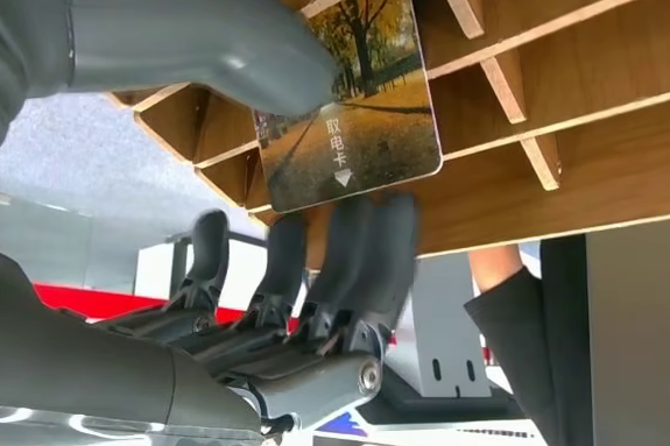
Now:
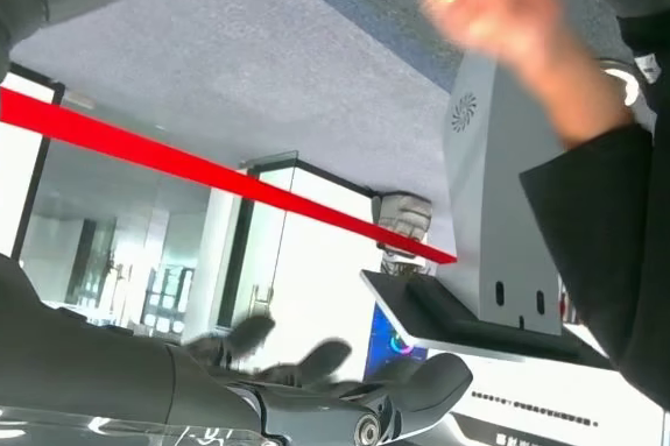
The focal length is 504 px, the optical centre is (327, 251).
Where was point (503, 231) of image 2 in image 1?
[432, 313]
